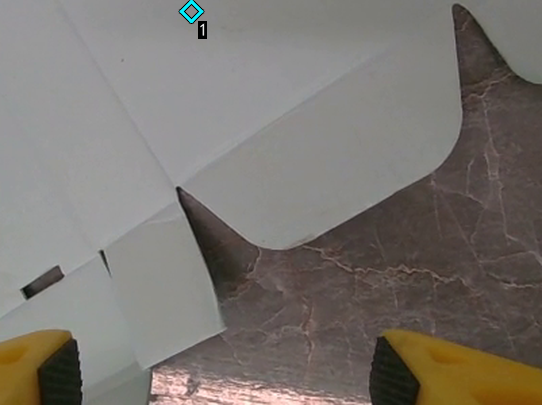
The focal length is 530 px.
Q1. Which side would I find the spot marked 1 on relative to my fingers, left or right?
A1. left

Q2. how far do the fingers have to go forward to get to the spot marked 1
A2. about 10.4 cm

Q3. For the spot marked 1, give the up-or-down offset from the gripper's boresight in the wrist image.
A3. 4.0 cm up

